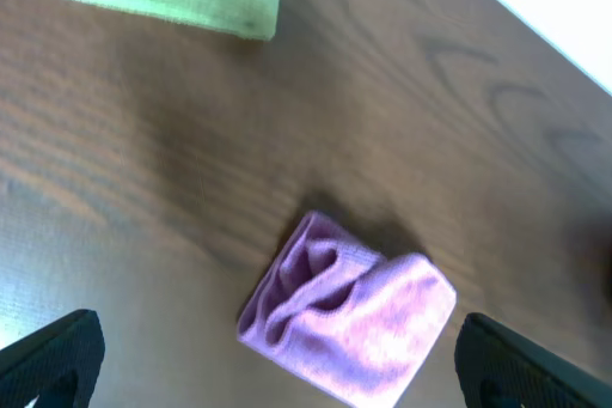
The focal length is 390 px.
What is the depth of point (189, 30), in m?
0.274
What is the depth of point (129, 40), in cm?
25.7
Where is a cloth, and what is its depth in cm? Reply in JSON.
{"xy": [346, 314], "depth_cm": 25.3}
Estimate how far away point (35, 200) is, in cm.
23.2
